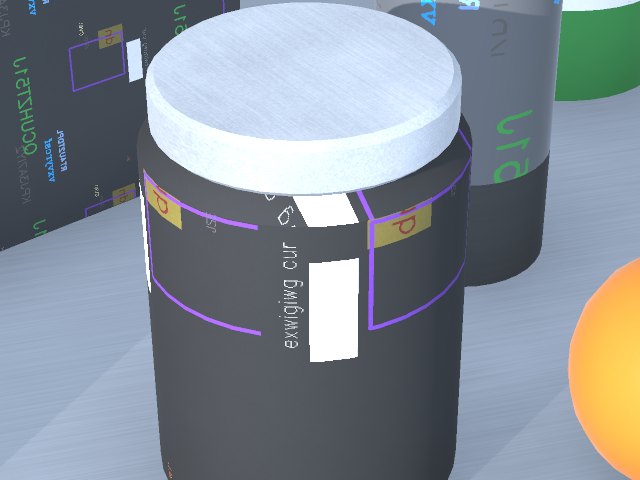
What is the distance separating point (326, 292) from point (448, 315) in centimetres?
4.4

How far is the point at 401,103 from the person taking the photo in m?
0.38

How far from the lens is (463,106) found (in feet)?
1.65

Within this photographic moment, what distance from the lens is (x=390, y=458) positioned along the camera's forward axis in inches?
16.51

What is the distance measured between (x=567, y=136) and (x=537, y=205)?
0.09 metres

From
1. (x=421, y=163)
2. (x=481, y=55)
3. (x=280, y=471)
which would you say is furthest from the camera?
(x=481, y=55)

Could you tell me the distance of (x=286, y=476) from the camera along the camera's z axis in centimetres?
41.5

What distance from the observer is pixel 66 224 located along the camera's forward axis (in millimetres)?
571

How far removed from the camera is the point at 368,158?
14.55 inches

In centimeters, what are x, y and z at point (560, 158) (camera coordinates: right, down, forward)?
(9.2, -3.1, 61.0)

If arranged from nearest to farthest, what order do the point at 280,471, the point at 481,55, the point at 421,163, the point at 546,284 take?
the point at 421,163
the point at 280,471
the point at 481,55
the point at 546,284

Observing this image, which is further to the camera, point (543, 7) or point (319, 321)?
point (543, 7)

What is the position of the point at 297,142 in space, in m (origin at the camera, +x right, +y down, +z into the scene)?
(-0.005, -0.022, 0.366)

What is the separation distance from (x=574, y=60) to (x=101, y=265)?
213 millimetres

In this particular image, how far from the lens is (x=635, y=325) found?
0.42 m

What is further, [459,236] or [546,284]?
[546,284]

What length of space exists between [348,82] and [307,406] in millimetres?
82

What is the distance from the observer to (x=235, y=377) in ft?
1.32

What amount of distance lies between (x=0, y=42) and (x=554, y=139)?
22.2 centimetres

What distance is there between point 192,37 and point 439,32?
0.347 feet

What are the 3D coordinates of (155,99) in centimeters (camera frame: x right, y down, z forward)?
(-4.0, -3.4, 38.6)

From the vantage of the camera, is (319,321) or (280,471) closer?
(319,321)

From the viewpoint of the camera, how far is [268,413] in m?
0.40
